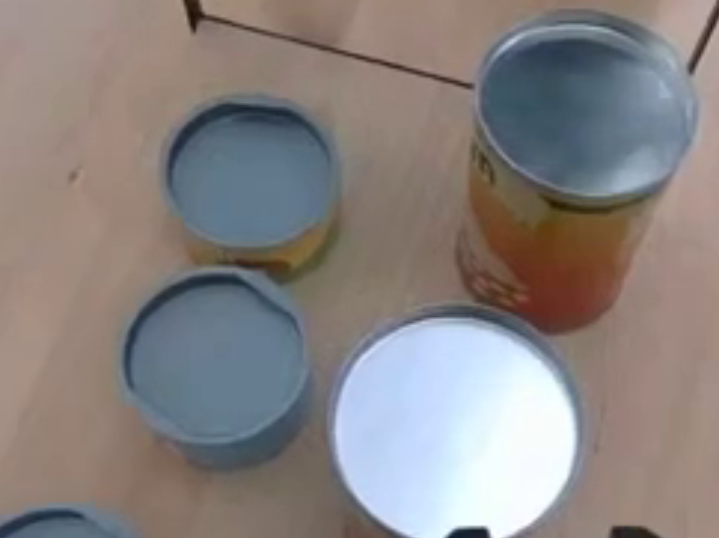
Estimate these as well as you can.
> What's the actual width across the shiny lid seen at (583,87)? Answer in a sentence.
The physical width of the shiny lid seen at (583,87) comes out to 6.6 centimetres.
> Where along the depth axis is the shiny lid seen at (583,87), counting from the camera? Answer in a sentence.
Relative to the camera, the shiny lid seen at (583,87) sits at a depth of 29.0 centimetres.
